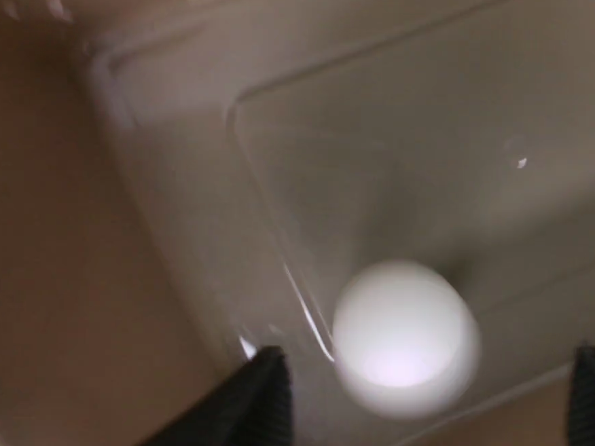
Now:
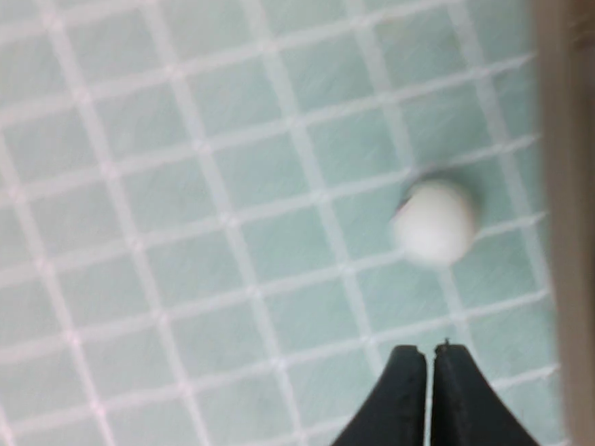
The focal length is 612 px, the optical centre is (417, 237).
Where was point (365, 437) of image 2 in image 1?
on the gripper
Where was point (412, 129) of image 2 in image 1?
out of view
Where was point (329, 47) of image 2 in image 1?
out of view
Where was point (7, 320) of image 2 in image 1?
out of view
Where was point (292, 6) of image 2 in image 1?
out of view
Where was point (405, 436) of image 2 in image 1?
on the gripper
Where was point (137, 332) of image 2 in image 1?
out of view
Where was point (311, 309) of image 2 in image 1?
out of view
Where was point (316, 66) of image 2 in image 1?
out of view
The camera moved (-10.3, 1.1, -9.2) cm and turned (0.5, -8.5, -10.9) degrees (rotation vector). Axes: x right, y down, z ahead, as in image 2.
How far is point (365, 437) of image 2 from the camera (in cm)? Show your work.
Same point in image 1: it moves with the camera, so can't triangulate
Depth by eye ≈ 8.2 cm
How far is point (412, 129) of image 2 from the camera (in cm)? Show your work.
Same point in image 1: out of view, so can't triangulate
Depth by eye ≈ 29.5 cm
